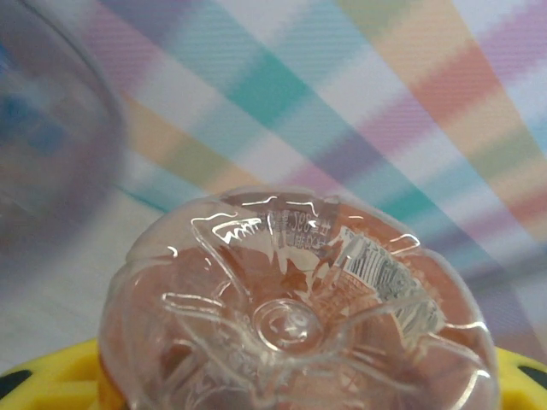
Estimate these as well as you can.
Prompt: How far is pixel (68, 369) from where the picture was taken?
[1] 6 cm
[2] 4 cm
Response: 1

Prompt: Which of these two is further from the camera: pixel (112, 350), pixel (211, 90)?
[1] pixel (112, 350)
[2] pixel (211, 90)
Response: 2

Prompt: Tell me the distance from the viewpoint to pixel (415, 65).
[1] 42 cm
[2] 60 cm
[3] 29 cm
Response: 1

Prompt: Tell me the distance from the viewpoint to pixel (220, 81).
[1] 26 cm
[2] 44 cm
Response: 2

Prompt: How far back from the lens is pixel (362, 162)?
[1] 18 cm
[2] 38 cm
[3] 26 cm
[4] 55 cm
Response: 4

Prompt: Tell me if pixel (308, 91) is beyond 30 cm from the camera.
[1] No
[2] Yes
Response: 2

